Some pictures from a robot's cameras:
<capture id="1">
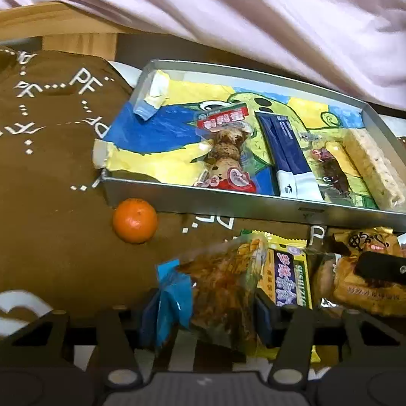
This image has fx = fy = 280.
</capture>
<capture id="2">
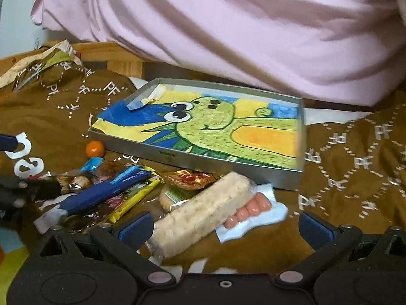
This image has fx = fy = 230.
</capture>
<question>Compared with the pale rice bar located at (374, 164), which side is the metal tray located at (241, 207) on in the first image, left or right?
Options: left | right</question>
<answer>left</answer>
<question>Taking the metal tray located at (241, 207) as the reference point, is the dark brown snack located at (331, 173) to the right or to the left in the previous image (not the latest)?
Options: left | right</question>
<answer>right</answer>
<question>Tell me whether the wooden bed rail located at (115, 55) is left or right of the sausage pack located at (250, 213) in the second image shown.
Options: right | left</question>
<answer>left</answer>
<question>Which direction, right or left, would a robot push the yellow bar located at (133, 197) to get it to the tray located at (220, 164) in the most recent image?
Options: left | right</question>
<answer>right</answer>
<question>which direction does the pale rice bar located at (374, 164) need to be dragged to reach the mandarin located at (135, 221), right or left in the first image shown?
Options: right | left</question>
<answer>left</answer>
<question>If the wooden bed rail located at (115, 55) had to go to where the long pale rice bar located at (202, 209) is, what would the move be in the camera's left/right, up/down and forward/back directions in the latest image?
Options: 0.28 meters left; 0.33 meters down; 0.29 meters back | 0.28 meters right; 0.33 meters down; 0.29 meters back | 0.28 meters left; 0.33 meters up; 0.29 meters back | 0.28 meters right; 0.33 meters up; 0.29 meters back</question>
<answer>0.28 meters right; 0.33 meters down; 0.29 meters back</answer>
